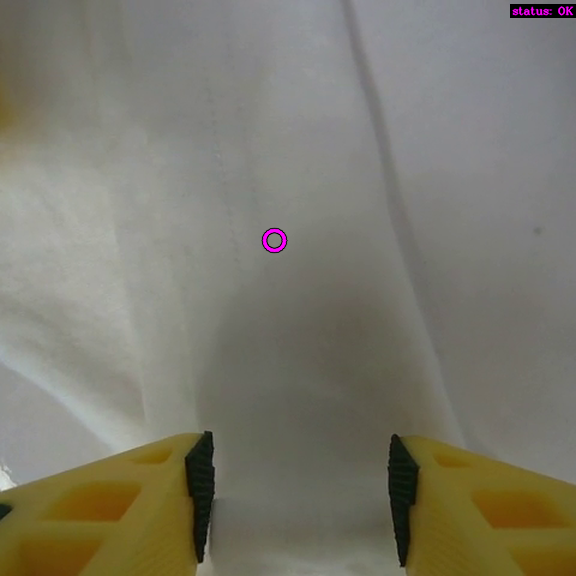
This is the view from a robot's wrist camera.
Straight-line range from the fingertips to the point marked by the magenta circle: 4.8 cm.
